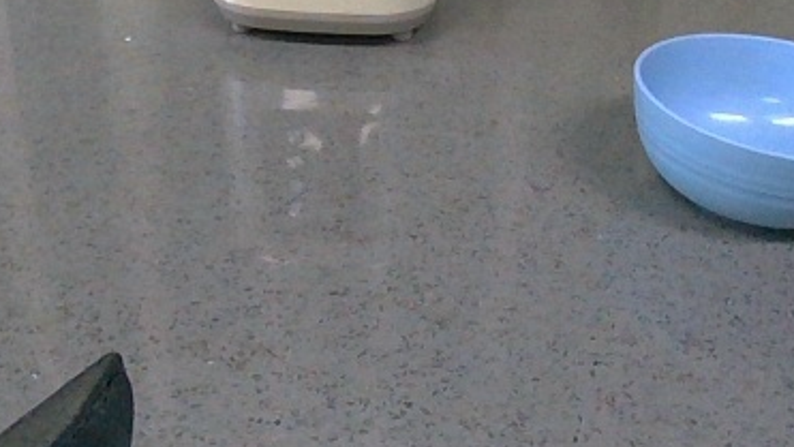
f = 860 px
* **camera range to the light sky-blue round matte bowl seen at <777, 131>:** 17 inches
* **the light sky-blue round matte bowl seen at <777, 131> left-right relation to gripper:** right
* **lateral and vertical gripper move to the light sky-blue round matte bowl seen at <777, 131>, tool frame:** right: 7 inches and down: 5 inches
